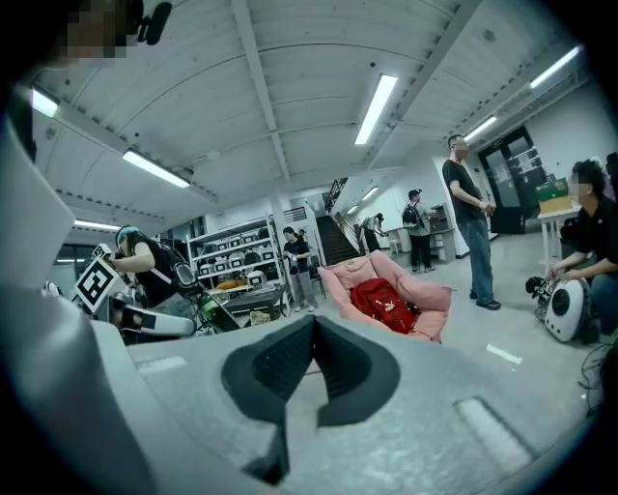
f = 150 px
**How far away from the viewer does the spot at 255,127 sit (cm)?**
around 170.4cm

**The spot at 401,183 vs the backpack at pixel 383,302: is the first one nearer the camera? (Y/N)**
N

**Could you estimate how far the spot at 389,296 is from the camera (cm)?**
around 90.5cm

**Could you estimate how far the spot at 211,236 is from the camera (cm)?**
around 284.6cm

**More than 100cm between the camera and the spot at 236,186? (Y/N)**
Y

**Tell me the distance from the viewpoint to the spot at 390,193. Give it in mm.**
around 4420mm

